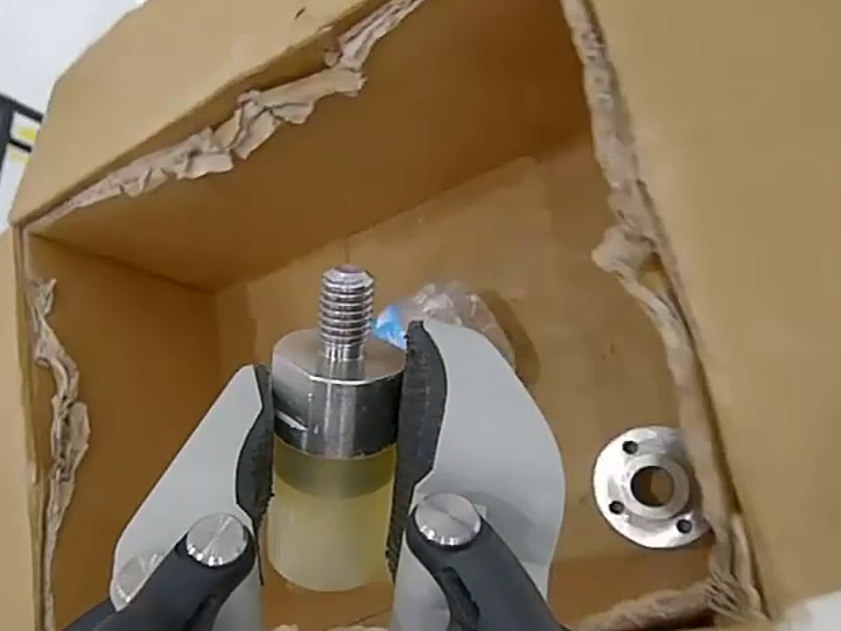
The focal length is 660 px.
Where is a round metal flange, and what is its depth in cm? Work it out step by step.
Location: (653, 489)
Edges: (627, 431), (663, 550)
Size in pixels = sqrt((663 - 627)^2 + (550 - 431)^2) = 124 px
Physical size: about 5.9 cm
Distance = focal length * physical size / size in pixels = 660 * 5.9 / 124 = 31.4 cm
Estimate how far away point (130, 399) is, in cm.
40.0
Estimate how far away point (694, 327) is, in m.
0.185
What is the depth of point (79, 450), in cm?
35.8
